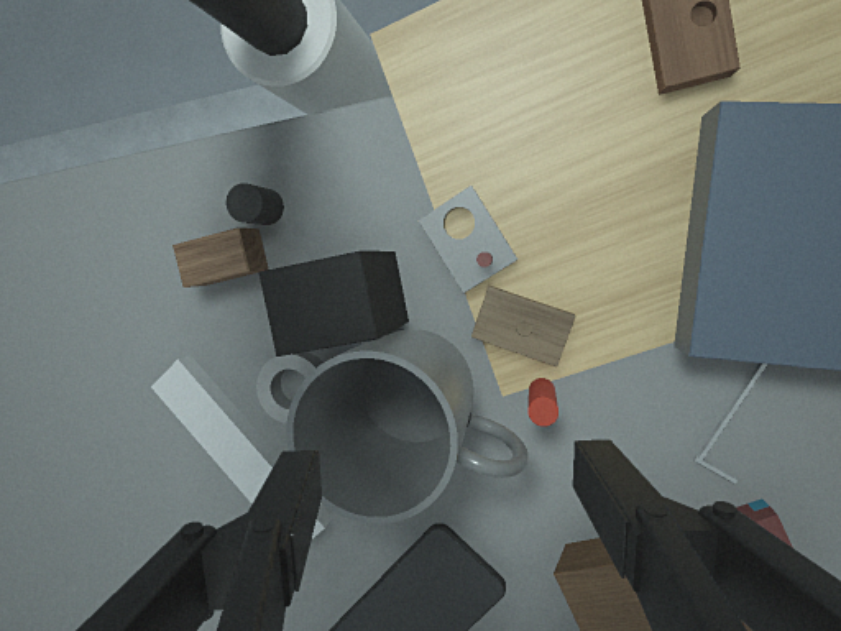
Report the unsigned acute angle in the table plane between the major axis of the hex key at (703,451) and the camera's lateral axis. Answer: roughly 62 deg
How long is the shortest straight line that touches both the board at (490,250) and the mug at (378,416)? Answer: roughly 3.7 cm
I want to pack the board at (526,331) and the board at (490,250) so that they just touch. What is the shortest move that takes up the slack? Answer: roughly 0.5 cm
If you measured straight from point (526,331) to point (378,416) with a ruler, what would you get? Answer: roughly 13.2 cm
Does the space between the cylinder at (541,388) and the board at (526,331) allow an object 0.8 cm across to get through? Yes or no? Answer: yes
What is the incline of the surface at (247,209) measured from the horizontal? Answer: roughly 1 deg
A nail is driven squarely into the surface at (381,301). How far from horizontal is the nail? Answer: roughly 0 deg
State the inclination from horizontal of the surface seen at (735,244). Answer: roughly 0 deg
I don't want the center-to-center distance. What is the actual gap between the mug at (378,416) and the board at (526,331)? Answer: roughly 1.5 cm
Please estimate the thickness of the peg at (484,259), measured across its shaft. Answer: roughly 1.1 cm
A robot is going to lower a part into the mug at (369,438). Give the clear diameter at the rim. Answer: roughly 9.1 cm
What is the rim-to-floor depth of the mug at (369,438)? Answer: roughly 12.3 cm
